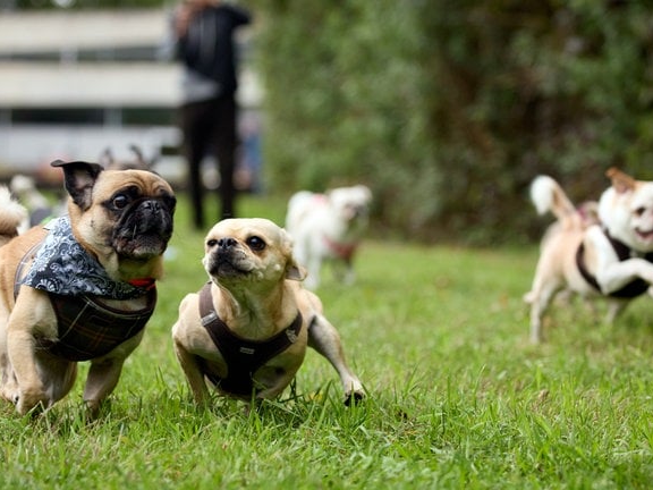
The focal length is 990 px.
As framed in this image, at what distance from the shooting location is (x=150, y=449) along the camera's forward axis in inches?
121

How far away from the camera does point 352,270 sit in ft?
29.6

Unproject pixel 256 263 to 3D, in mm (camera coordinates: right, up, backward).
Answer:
(-243, -65, -3456)

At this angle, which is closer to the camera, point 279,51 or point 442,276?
point 442,276

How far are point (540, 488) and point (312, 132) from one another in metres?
15.1

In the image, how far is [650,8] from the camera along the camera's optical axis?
9694 millimetres

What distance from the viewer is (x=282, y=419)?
11.5ft

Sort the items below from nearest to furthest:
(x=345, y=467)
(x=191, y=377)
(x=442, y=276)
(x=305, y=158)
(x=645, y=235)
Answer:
(x=345, y=467) < (x=191, y=377) < (x=645, y=235) < (x=442, y=276) < (x=305, y=158)

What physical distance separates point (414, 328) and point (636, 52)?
5415 mm

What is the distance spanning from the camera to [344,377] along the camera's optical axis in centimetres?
373

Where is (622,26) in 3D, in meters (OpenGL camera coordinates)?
(2.99, 2.20, -10.02)

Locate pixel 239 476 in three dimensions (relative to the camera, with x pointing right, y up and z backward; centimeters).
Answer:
(-24, -65, -278)

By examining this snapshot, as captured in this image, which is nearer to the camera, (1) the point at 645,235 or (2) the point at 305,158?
(1) the point at 645,235

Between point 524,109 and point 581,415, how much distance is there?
30.6 feet

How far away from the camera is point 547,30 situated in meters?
11.5

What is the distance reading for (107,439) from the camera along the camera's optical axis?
10.1 feet

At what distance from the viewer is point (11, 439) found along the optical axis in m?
3.16

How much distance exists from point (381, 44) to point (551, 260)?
27.3 feet

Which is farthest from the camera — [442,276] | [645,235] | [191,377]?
[442,276]

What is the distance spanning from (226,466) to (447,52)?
1054 cm

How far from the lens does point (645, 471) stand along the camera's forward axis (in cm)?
291

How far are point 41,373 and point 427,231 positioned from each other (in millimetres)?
10467
